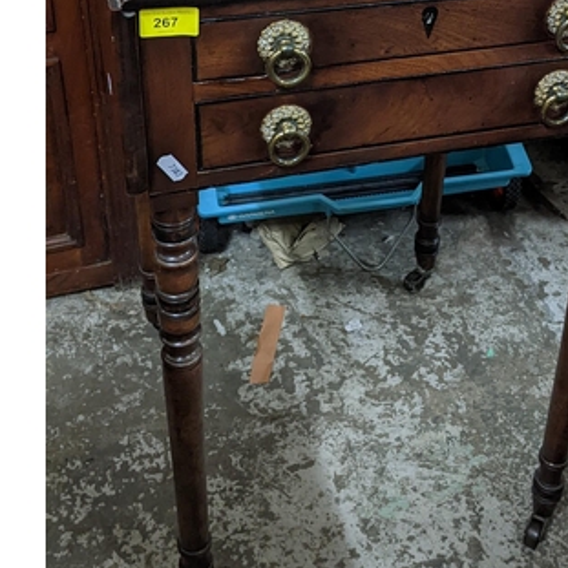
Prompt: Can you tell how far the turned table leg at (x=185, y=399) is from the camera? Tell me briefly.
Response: 1.51 meters or so.

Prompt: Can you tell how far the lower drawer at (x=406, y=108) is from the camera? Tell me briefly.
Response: 1.43 meters or so.

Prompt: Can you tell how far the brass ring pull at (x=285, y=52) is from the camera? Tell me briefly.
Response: 1.33 meters or so.

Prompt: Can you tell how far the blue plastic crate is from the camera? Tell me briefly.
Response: 2.21 meters or so.

